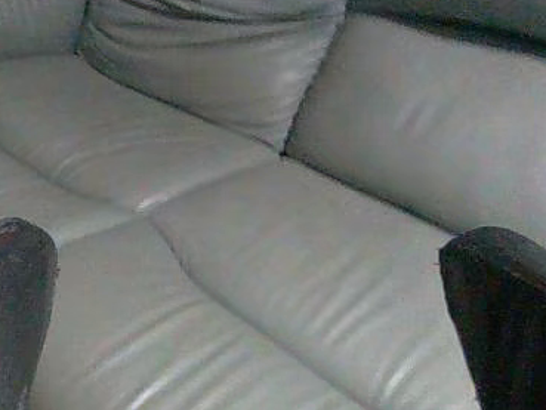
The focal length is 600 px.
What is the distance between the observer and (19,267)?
0.081 m

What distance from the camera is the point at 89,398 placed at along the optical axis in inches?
19.86

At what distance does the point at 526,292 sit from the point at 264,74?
2.813 feet

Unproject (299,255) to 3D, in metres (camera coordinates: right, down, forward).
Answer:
(0.028, 0.058, 0.688)

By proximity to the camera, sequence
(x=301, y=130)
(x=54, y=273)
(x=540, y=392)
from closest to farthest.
(x=540, y=392)
(x=54, y=273)
(x=301, y=130)

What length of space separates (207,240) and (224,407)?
239 mm

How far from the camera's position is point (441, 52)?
0.813 meters

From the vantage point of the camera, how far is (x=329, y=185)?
837 millimetres

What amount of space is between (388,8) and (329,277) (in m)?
0.421

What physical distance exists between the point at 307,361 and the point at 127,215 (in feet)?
0.963

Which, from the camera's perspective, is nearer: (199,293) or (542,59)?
(199,293)

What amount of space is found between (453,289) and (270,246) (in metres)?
0.598

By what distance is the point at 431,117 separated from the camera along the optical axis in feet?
2.577

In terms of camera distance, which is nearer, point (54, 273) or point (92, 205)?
point (54, 273)

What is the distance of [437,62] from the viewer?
809mm

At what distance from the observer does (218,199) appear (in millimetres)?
776

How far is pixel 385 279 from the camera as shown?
0.667 meters

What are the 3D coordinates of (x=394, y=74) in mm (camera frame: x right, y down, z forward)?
(160, -174, 828)

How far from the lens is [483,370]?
0.304 feet

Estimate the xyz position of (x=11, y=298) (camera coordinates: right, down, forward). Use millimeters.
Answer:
(-35, 12, 76)

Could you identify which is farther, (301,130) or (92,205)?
(301,130)

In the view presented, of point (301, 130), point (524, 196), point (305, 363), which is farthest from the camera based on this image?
point (301, 130)

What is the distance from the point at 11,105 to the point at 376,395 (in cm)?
68.0
